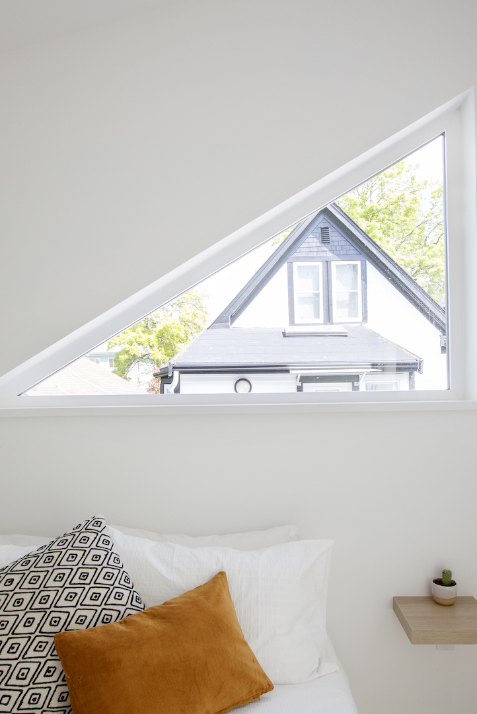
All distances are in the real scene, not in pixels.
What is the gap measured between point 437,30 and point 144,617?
1987 mm

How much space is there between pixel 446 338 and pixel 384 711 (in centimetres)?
129

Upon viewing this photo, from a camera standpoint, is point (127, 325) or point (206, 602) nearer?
point (206, 602)

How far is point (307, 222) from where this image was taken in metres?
2.02

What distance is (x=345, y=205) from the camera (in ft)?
6.56

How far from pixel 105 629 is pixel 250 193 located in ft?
4.45

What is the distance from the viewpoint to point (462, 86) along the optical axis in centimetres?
184

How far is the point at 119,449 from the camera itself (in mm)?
1945

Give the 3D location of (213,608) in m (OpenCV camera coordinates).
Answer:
(-0.06, 0.65, 1.44)

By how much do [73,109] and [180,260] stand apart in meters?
0.64

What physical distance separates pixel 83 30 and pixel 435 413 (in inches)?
68.9

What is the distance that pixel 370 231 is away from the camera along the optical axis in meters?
2.00

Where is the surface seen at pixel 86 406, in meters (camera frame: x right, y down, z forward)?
(-0.55, 0.18, 2.04)

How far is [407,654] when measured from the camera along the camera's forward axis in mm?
1865

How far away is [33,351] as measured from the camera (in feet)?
6.39

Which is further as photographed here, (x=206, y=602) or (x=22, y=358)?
(x=22, y=358)

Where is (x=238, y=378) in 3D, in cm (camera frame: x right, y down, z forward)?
(0, 8, 203)

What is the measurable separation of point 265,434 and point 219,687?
2.60 ft

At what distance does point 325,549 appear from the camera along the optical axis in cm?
165

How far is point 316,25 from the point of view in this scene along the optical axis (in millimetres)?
1875
